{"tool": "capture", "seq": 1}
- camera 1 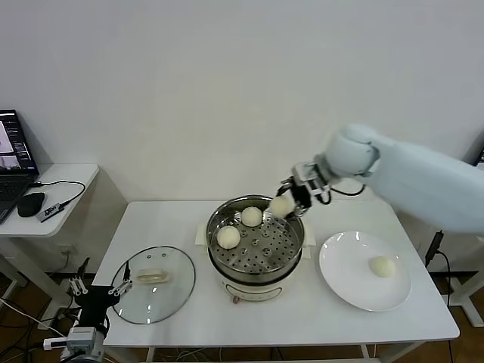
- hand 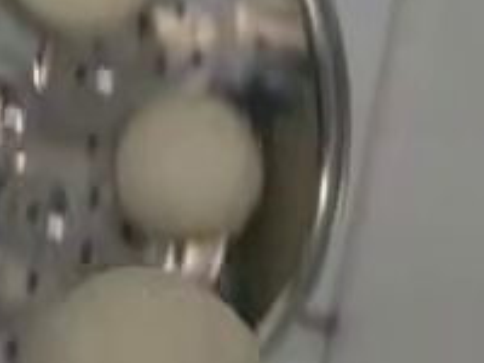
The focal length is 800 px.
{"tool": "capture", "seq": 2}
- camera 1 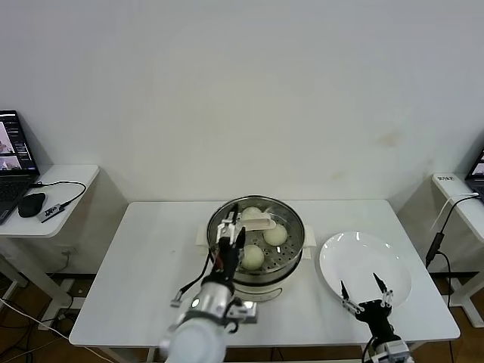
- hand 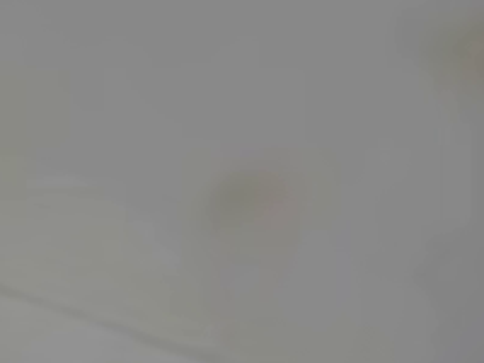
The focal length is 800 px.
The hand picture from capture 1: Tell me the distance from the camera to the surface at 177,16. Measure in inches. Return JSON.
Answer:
{"answer_in": 16.5}
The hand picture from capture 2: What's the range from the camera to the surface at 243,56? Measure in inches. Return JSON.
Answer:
{"answer_in": 26.4}
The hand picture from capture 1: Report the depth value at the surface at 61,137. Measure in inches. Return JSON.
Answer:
{"answer_in": 14.6}
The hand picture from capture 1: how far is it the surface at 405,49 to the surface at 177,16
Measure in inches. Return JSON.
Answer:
{"answer_in": 13.3}
